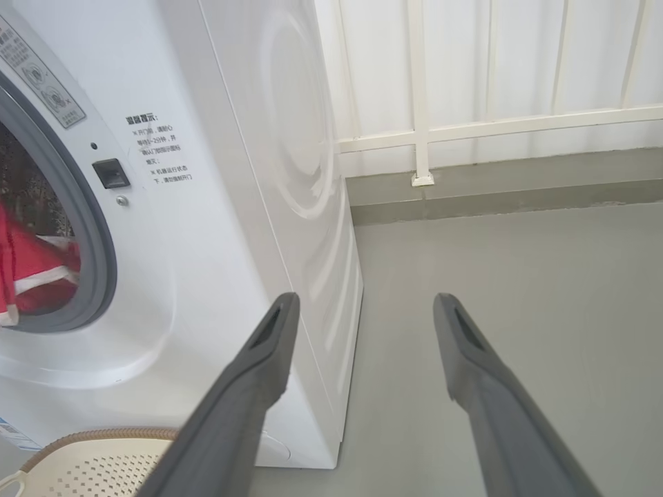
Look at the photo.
measured distance the white railed wall near (534, 82) to the low kerb near (534, 186) = 315 mm
the spot at pixel (232, 445) camera distance = 60 mm
the spot at pixel (568, 185) depth value = 971 mm
deeper of the low kerb near (534, 186) and the spot at pixel (121, 234) = the low kerb near (534, 186)
the white railed wall near (534, 82) distance from viewpoint = 1019 mm
the spot at pixel (542, 299)/the spot at pixel (614, 190) farther from lens = the spot at pixel (614, 190)
estimated depth of the spot at pixel (601, 25) = 911 mm
